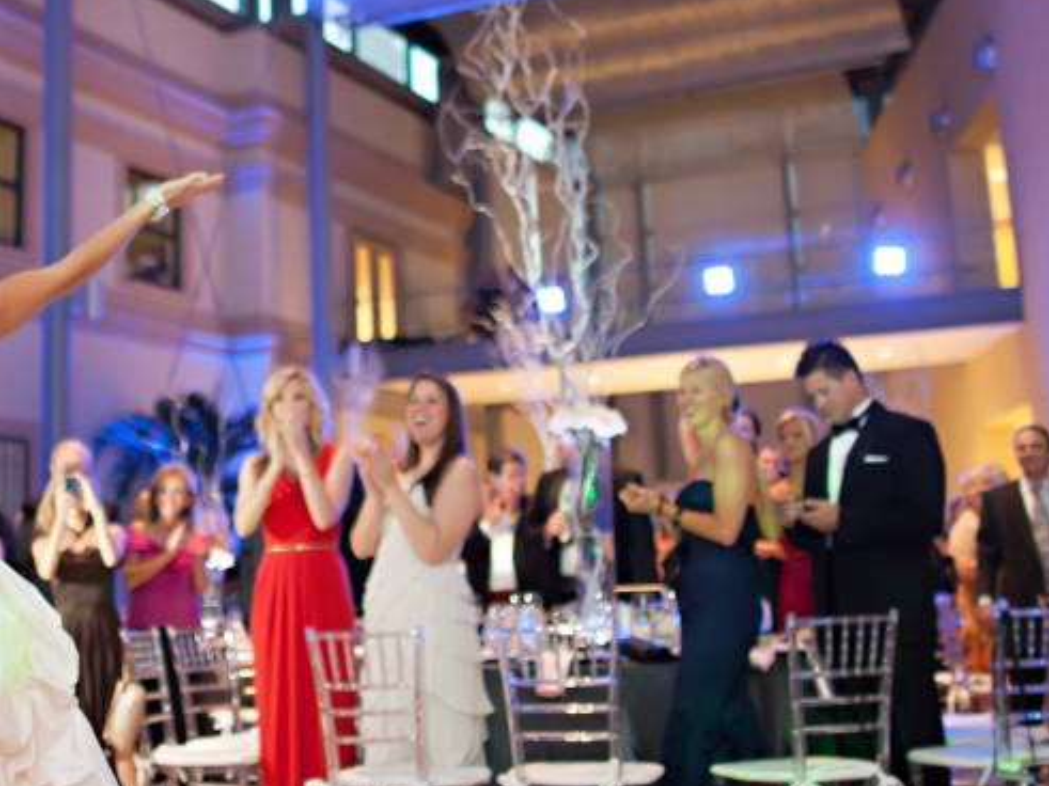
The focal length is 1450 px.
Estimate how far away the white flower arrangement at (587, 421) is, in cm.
536.3
